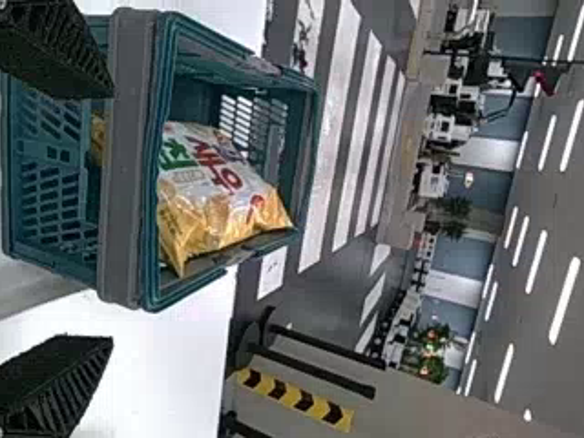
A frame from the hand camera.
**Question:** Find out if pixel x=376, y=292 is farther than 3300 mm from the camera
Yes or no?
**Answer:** yes

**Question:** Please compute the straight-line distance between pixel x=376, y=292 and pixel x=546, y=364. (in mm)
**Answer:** approx 3033 mm

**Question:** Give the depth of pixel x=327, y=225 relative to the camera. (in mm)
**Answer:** Roughly 3893 mm.

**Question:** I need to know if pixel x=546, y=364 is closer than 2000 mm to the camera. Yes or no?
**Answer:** no

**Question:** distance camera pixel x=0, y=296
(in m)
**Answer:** Close to 0.320 m.

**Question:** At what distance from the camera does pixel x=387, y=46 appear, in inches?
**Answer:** Roughly 180.4 in.

